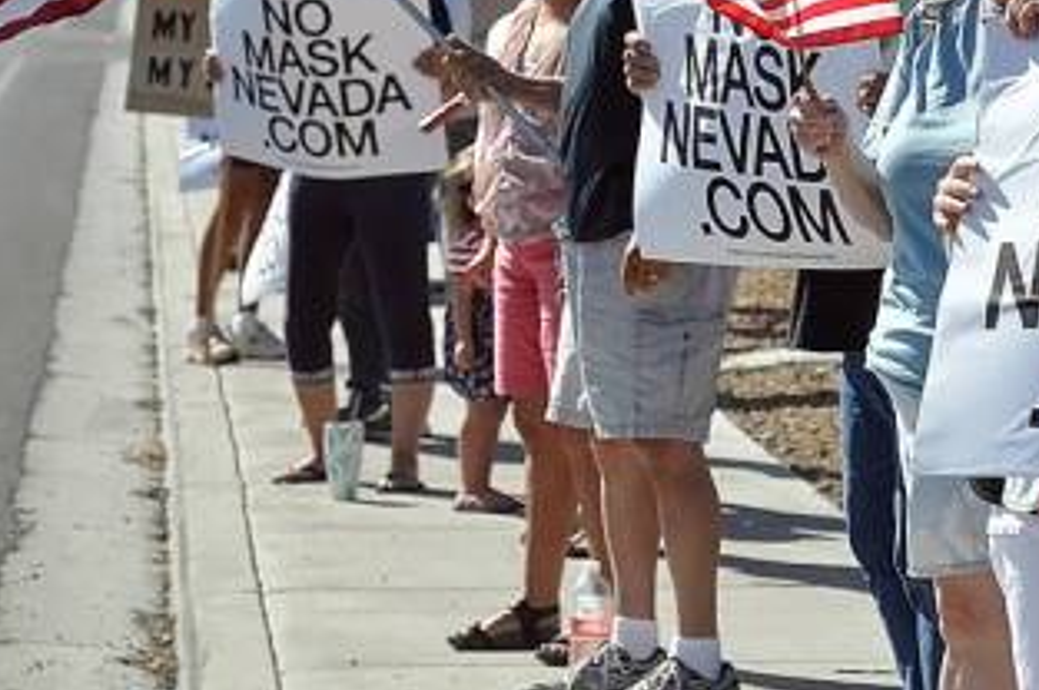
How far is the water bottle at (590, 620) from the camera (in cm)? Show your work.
Edge pixels: (584, 561), (577, 662)
True size ≈ 24.6 cm
Size in pixels = sqrt((584 - 577)^2 + (662 - 561)^2) = 101 px
Focal length ≈ 3830 px
Distance from the camera = focal length * true size / size in pixels = 3830 * 24.6 / 101 = 932.9 cm
